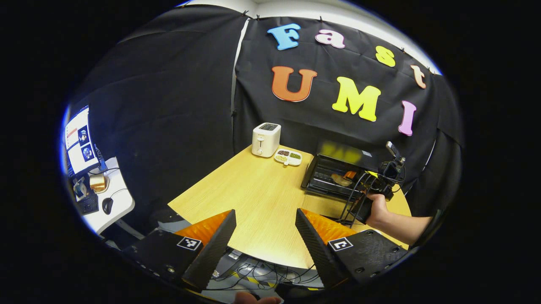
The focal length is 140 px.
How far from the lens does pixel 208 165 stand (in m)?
0.955

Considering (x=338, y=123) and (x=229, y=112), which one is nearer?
(x=338, y=123)

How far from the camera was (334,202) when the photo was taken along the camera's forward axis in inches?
18.14

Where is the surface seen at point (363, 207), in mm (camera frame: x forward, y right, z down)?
(241, 221, 139)

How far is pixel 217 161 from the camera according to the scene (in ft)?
3.318

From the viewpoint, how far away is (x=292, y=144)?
36.69 inches

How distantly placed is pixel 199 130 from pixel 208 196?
549 mm

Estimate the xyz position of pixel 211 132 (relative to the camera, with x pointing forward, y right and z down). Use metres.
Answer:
(0.851, -0.400, -0.181)

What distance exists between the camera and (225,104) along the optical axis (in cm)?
82.6

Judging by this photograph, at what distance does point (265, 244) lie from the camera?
0.962ft

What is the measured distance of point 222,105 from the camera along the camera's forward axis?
2.652 ft

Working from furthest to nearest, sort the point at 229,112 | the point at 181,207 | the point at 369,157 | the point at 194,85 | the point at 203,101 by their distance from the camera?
1. the point at 229,112
2. the point at 203,101
3. the point at 194,85
4. the point at 369,157
5. the point at 181,207

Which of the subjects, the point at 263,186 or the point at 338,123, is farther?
the point at 338,123

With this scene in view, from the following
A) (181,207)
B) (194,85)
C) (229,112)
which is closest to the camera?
(181,207)

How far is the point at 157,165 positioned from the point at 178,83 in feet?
1.809

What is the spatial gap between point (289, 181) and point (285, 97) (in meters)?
0.616

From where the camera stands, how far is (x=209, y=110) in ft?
2.476

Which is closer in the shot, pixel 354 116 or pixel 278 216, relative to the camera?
pixel 278 216

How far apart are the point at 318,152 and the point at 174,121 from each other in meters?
0.755

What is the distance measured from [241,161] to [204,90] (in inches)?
21.25

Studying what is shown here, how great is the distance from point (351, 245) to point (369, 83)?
980 mm

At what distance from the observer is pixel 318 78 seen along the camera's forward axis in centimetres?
68.3

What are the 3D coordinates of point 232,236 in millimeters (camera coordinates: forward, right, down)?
(301, -102, 251)
